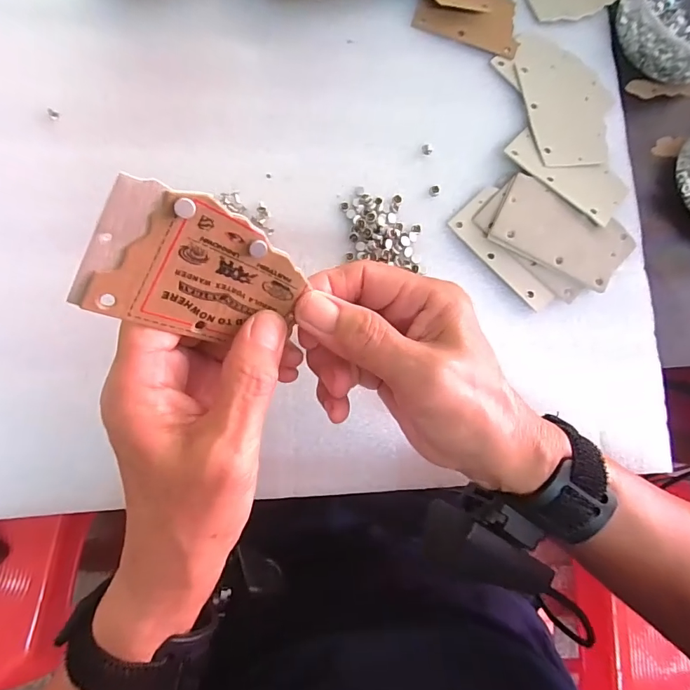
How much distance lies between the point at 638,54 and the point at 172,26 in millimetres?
343

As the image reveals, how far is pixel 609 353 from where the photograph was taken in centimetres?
29.5

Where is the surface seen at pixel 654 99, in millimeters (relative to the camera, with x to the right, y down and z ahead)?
(243, -193, 341)

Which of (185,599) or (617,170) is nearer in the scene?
(185,599)

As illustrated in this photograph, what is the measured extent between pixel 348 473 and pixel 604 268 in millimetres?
216

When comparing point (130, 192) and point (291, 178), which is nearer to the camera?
point (130, 192)

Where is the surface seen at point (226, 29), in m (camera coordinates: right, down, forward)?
(-0.085, -0.226, 0.311)

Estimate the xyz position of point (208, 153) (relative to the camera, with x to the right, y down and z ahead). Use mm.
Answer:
(-93, -130, 296)

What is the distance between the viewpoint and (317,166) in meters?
0.297

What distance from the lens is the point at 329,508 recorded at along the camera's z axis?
1.419ft

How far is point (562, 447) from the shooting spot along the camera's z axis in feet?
0.669

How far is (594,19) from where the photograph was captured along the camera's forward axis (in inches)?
13.26

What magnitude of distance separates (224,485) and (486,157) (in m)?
0.274

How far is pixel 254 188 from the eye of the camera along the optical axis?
29.0 cm

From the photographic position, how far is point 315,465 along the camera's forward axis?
269mm

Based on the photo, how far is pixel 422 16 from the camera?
1.049ft

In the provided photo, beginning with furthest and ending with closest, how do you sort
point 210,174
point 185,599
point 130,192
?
point 210,174, point 185,599, point 130,192

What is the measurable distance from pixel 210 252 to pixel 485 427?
5.22 inches

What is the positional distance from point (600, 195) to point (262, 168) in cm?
23.3

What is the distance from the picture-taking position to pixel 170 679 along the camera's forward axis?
0.189 m

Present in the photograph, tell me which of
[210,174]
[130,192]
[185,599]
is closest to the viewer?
[130,192]

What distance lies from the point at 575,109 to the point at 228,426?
0.329 m

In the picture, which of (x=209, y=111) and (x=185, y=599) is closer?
(x=185, y=599)
